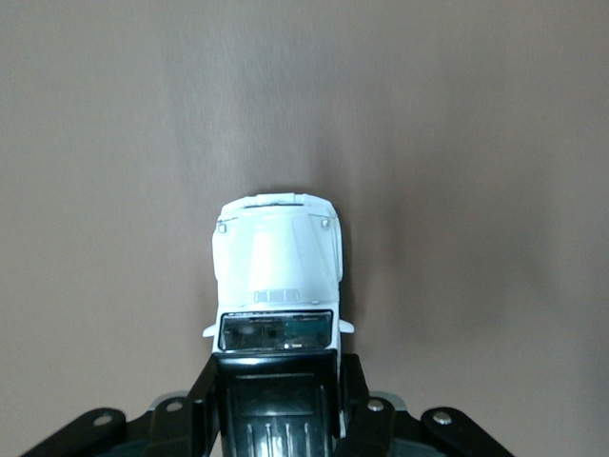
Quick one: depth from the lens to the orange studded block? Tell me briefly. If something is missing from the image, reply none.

none

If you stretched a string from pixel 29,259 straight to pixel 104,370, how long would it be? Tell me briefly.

I'd say 64 mm.

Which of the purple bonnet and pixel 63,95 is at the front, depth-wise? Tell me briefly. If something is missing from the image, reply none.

none

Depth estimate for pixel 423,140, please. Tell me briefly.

Depth: 159 mm.

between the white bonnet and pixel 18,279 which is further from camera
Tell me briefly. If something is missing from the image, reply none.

Pixel 18,279, it's more distant.

